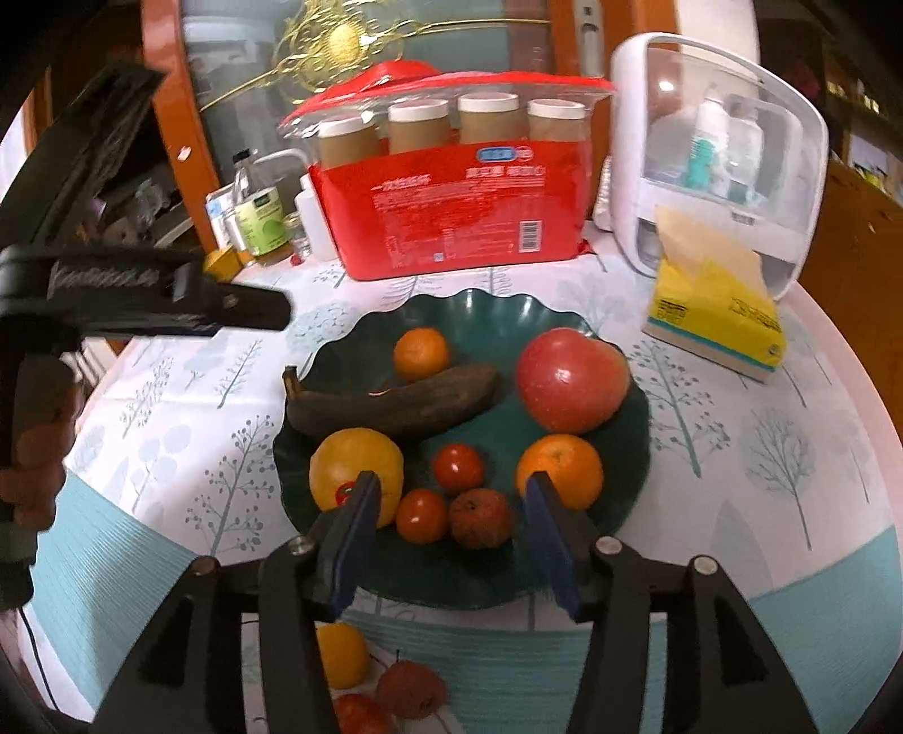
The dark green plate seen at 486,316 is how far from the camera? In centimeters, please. about 28.4 centimeters
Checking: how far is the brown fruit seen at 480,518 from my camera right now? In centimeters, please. about 15.6 centimeters
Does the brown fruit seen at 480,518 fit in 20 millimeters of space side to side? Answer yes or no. no
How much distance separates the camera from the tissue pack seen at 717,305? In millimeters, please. about 214 millimeters
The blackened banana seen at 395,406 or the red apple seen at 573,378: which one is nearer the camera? the red apple
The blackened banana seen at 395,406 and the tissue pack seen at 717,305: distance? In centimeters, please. about 26.1 centimeters
